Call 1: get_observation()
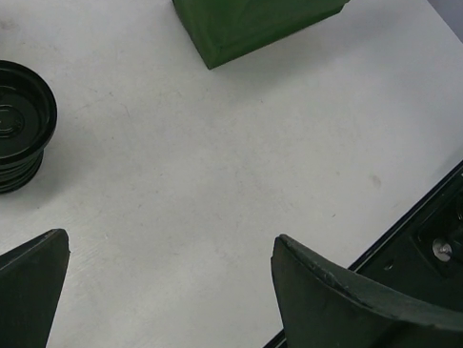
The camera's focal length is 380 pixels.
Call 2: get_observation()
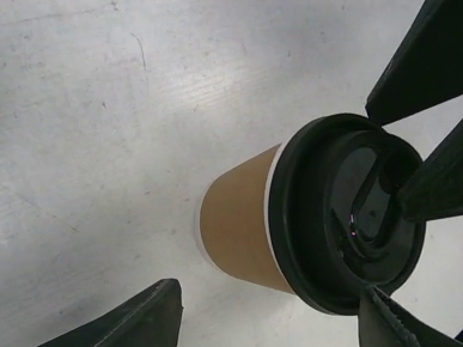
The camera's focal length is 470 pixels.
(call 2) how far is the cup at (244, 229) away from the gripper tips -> 6.2 cm
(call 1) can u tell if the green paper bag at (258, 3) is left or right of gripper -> Right
